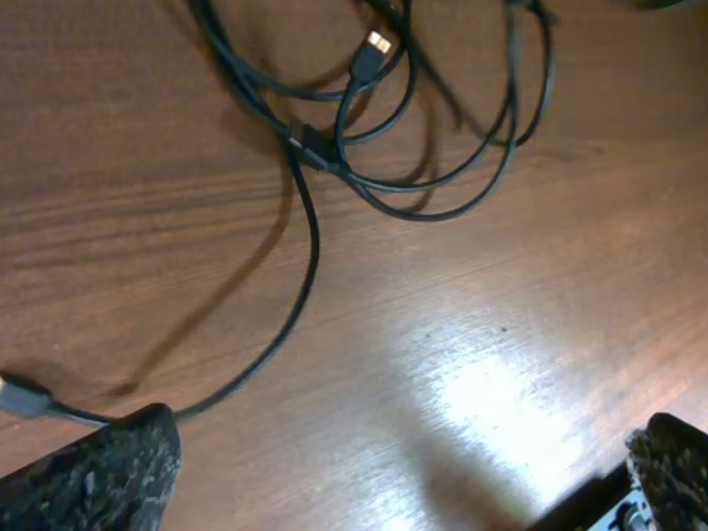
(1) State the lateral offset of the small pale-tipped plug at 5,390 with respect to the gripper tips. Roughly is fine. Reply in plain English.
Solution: From here, 0.20 metres to the left.
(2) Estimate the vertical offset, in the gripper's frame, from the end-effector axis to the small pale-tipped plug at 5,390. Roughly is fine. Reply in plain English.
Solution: Move 0.09 metres down.
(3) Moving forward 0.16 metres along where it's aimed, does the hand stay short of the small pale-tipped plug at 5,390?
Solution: Nope
